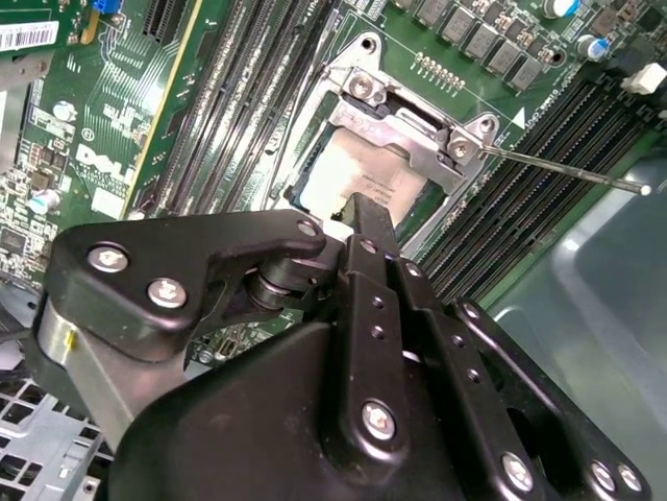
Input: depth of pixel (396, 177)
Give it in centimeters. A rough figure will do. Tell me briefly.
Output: The distance from the camera to pixel (396, 177) is 17 cm.
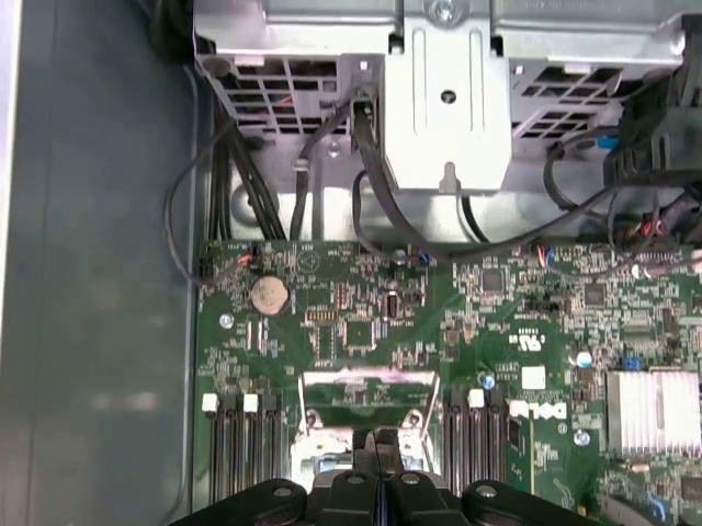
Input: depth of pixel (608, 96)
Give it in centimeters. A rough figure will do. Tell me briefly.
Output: The distance from the camera to pixel (608, 96) is 20 cm.
